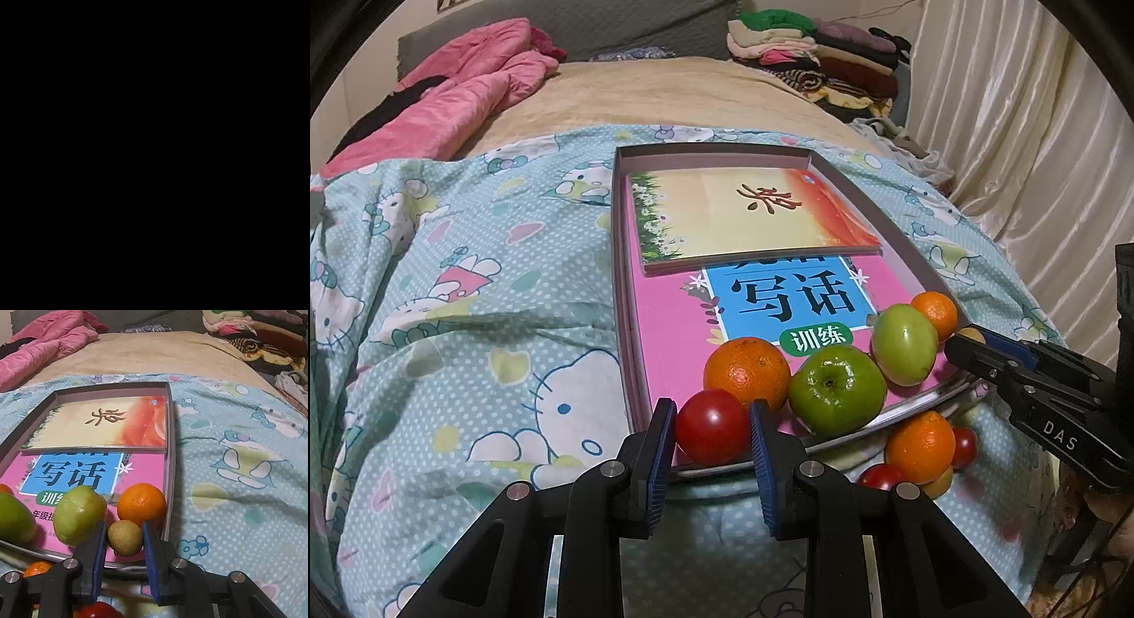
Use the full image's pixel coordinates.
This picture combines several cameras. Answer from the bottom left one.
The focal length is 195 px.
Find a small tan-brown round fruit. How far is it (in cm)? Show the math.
Position in the image: (125, 537)
Edge pixels: (125, 519), (125, 557)
Span in pixels = 557 - 519 = 38 px
Physical span ≈ 2.2 cm
Depth = focal length × physical span / span in pixels = 195 × 2.2 / 38 = 11.3 cm
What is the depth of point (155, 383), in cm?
30.8
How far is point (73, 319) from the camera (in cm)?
114.8
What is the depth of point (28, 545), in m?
0.153
